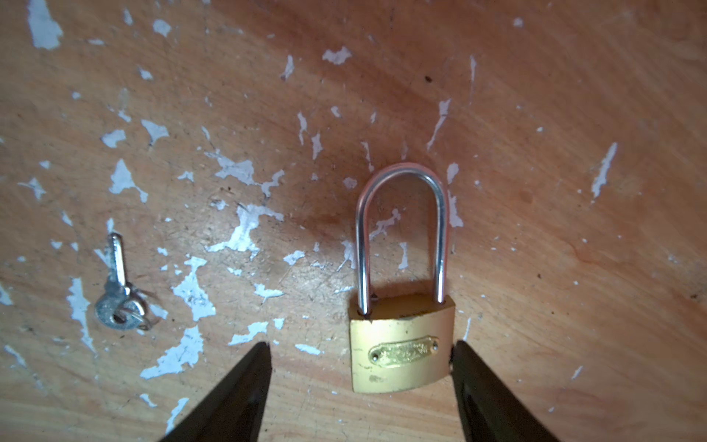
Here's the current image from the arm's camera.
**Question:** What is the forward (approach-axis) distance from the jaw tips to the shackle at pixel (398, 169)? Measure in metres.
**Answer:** 0.052 metres more.

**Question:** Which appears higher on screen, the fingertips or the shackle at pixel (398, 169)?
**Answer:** The shackle at pixel (398, 169) is higher in the camera image.

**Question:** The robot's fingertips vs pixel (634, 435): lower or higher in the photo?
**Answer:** In the photo, the robot's fingertips appear higher than pixel (634, 435).

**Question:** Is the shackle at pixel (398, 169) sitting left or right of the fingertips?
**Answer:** Easy: right.

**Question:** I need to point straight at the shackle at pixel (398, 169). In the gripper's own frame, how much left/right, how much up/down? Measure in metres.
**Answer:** Go 0.020 metres to the right and 0.052 metres up.

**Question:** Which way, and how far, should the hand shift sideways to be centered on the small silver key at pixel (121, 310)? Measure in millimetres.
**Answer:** That's 111 millimetres to the left.

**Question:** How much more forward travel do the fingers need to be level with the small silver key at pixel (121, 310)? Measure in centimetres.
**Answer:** 2.5 centimetres or so.

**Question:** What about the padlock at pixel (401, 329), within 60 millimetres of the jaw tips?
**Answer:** Yes.

